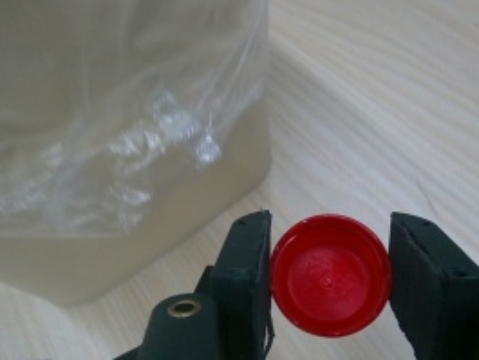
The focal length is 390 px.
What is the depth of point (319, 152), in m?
0.226
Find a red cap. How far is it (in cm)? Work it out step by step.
Pixel: (329, 275)
Edge pixels: (330, 214), (330, 337)
Span in the image = 337 - 214 = 123 px
Actual span ≈ 2.8 cm
Depth = focal length · actual span / span in the image = 390 · 2.8 / 123 = 8.9 cm
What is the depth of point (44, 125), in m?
0.108
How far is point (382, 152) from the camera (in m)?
0.223
